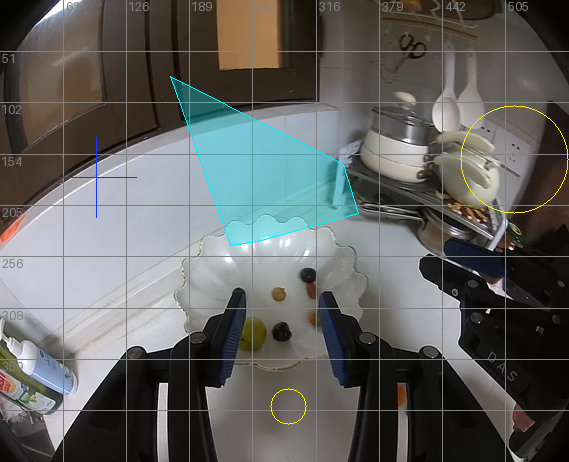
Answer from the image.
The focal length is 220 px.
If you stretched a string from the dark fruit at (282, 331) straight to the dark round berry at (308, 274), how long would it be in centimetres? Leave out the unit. 11.1
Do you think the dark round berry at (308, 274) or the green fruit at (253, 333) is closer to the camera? green fruit
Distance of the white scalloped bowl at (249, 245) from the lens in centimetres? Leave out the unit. 40.8
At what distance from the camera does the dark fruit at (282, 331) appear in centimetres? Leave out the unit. 28.9
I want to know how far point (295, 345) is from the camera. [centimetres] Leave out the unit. 28.4
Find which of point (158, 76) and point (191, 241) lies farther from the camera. point (191, 241)
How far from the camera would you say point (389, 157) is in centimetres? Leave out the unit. 38.5
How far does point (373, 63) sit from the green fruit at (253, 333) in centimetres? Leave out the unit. 66.9
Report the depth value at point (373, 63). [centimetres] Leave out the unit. 39.9
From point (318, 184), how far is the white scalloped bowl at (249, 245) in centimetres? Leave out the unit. 25.9
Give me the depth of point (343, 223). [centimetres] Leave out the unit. 51.8
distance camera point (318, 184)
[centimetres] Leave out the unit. 54.8
